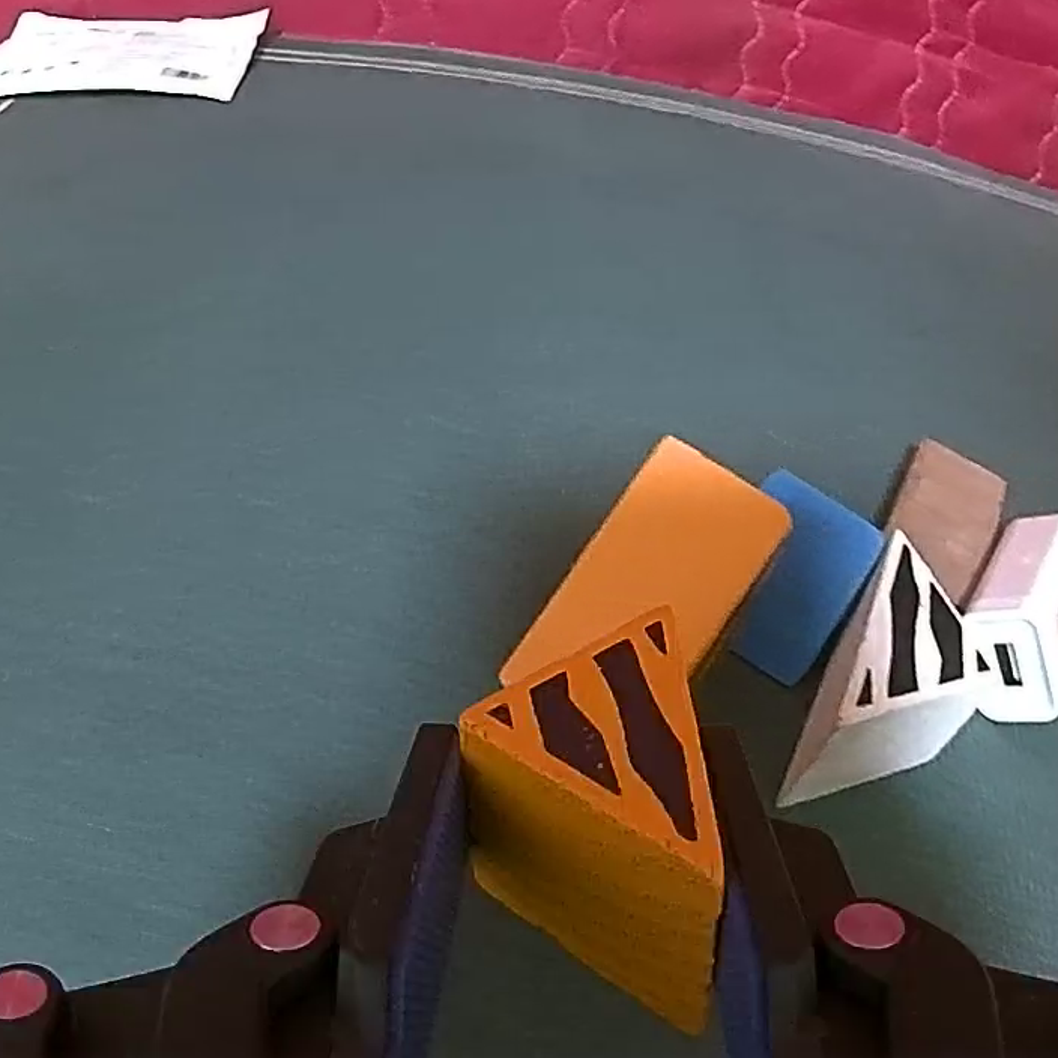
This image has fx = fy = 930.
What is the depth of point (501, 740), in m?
0.11
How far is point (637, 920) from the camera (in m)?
0.10
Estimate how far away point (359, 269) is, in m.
0.28
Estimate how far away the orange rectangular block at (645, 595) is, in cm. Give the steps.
Physical span ≈ 3.1 cm
Edge pixels: (581, 550), (716, 644)
Span in pixels = √((716 − 581)² + (644 − 550)²) = 165 px
Depth = focal length × physical span ÷ span in pixels = 930 × 3.1 ÷ 165 = 17.5 cm
